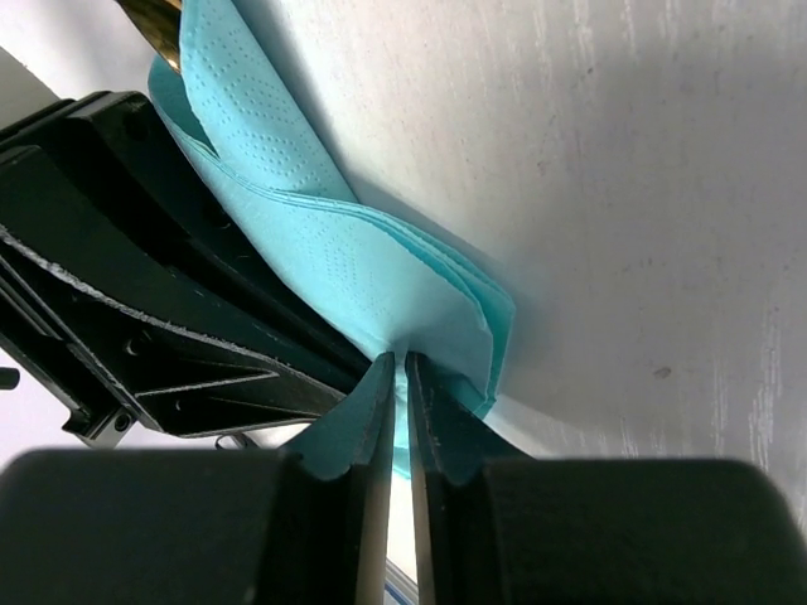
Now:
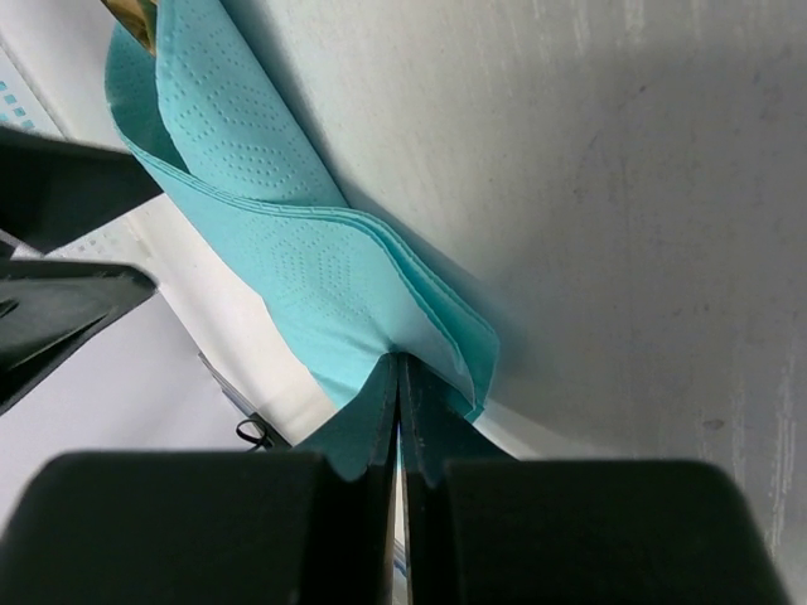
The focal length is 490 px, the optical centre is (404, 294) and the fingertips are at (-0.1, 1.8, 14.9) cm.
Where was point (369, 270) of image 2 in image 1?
[374, 262]
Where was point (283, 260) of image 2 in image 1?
[294, 247]
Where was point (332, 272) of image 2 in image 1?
[338, 265]
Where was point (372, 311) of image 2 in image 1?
[380, 306]
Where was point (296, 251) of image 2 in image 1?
[305, 240]
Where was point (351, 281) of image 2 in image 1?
[356, 275]
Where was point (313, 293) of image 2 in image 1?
[323, 283]
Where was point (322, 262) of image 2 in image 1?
[328, 254]
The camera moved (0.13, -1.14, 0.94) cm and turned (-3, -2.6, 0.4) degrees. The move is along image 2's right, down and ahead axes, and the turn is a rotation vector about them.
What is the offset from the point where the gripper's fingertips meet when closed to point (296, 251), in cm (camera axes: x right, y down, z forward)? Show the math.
In image 1: (305, 240)
Lens distortion: small
Corrected for the turn = (305, 240) rotated by (3, 2.6, -0.4) degrees = (327, 215)
Shift in y = 215 - 251 = -36 px
Pixels from centre = 215 - 294 = -79 px
Depth = (focal length × move down - pixels from centre × move ahead) / shift = (490 × (-1.14) - (-79) × 0.94) / (-36) = (-558.6 - (-74.26)) / (-36) = -484.34 / (-36) = 13.5 cm
Right of the camera = (x - centre x) × depth / focal length = (296 - 404) × 13.5 / 490 = -3.0 cm
Down from the camera = (y - centre y) × depth / focal length = (251 - 294) × 13.5 / 490 = -1.2 cm
From the fingertips = (right, down, depth) - fingertips = (-3.0, -1.2, 13.5) - (-0.1, 1.8, 14.9) = (-2.9, -3.0, -1.4) cm
If I closed now, would that point be between the fingertips? no
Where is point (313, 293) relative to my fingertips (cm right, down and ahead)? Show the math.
In image 1: (323, 283)
Lens distortion: small
Corrected for the turn = (323, 283) rotated by (3, 2.6, -0.4) degrees = (345, 258)
Shift in y = 258 - 293 = -35 px
Pixels from centre = 258 - 294 = -36 px
Depth = (focal length × move down - pixels from centre × move ahead) / shift = (490 × (-1.14) - (-36) × 0.94) / (-35) = (-558.6 - (-33.84)) / (-35) = -524.76 / (-35) = 15.0 cm
Right of the camera = (x - centre x) × depth / focal length = (313 - 404) × 15.0 / 490 = -2.8 cm
Down from the camera = (y - centre y) × depth / focal length = (293 - 294) × 15.0 / 490 = 0.0 cm
From the fingertips = (right, down, depth) - fingertips = (-2.8, 0.0, 15.0) - (-0.1, 1.8, 14.9) = (-2.7, -1.8, 0.1) cm
If I closed now, would that point be between the fingertips? maybe
